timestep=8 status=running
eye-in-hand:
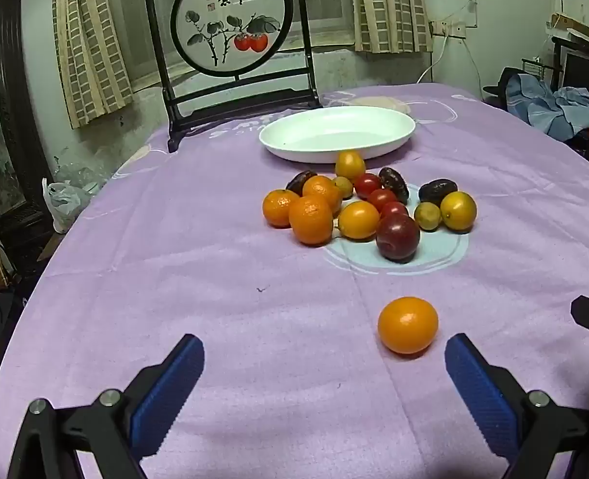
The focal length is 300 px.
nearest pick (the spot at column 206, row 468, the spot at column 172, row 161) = the spot at column 206, row 468
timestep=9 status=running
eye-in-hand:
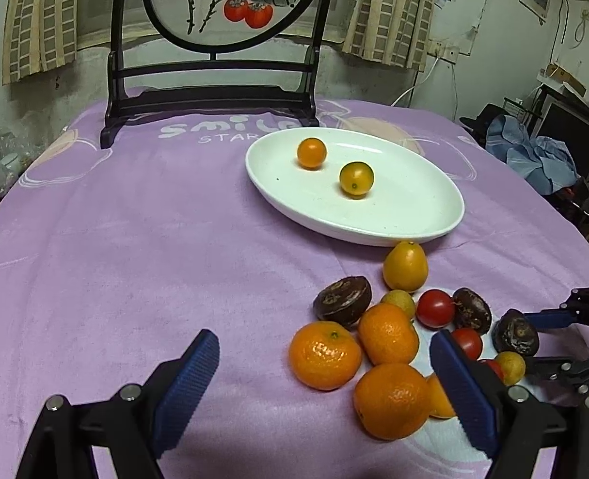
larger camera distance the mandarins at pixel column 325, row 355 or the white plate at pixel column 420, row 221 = the white plate
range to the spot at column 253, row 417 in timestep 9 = 14.6 cm
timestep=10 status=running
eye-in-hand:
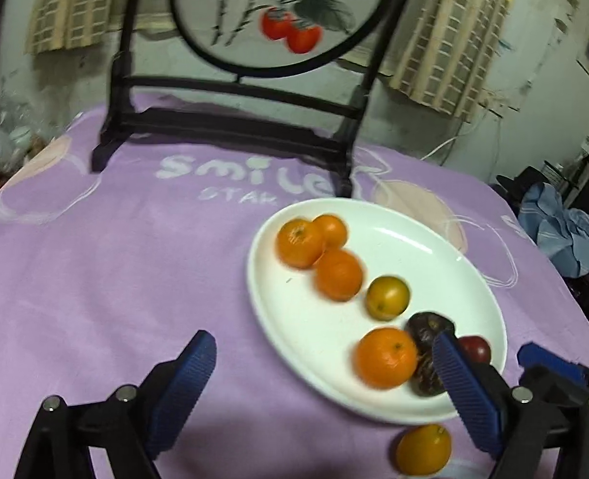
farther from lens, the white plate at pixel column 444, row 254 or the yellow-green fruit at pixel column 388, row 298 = the white plate
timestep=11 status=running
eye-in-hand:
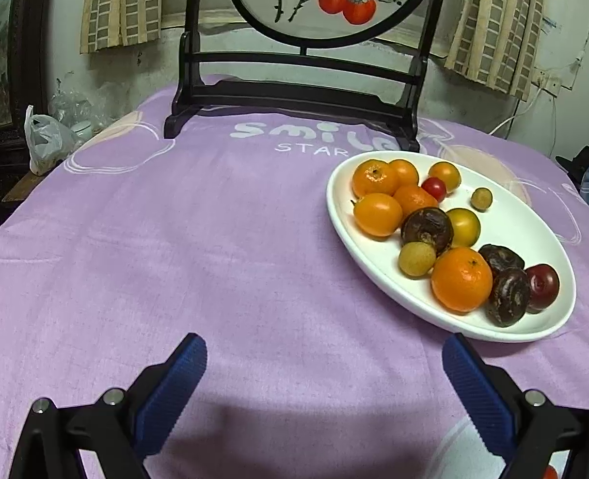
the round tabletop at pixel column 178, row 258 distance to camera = 20.8 cm
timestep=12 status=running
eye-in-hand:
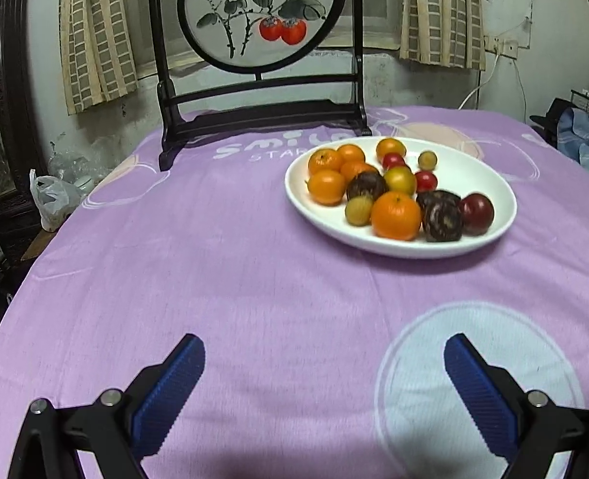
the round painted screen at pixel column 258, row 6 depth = 36.9 cm
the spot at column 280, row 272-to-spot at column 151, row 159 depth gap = 23.7 cm
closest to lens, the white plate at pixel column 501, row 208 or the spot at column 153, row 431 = the spot at column 153, row 431
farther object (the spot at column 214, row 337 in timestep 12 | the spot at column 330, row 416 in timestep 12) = the spot at column 214, row 337 in timestep 12
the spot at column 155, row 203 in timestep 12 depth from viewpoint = 35.6 cm
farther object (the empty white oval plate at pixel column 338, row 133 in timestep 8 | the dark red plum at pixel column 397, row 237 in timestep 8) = the empty white oval plate
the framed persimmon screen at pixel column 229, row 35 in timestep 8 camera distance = 54.3 cm
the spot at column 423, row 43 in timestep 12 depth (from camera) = 72.5 cm
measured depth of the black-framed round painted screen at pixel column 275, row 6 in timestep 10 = 27.7 cm
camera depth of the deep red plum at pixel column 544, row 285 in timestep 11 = 16.7 cm
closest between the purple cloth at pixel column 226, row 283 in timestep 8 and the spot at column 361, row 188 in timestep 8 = the purple cloth at pixel column 226, row 283 in timestep 8
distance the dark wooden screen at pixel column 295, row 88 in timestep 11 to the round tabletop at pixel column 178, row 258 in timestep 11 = 31.7 cm
